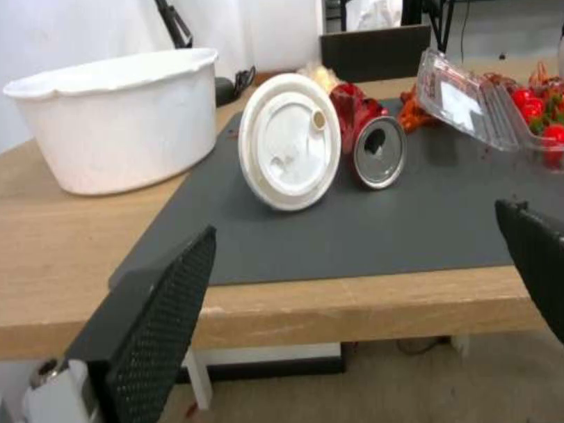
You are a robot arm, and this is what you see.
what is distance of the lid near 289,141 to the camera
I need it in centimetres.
It's about 28.3 centimetres away.
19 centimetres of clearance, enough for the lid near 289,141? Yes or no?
Yes.
